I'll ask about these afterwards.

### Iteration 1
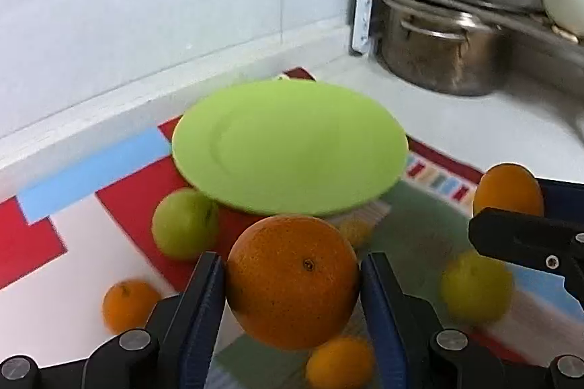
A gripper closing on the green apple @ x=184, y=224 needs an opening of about 4.6 cm.

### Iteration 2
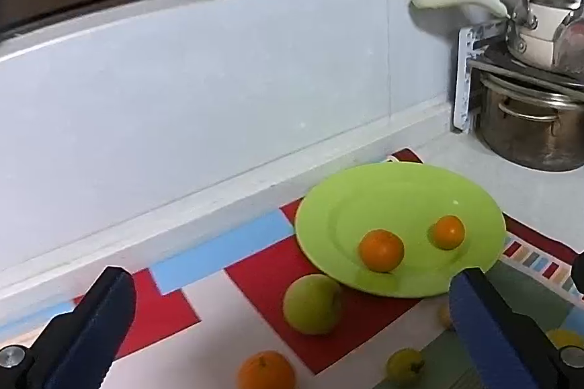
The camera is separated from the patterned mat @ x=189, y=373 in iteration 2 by 29.1 cm.
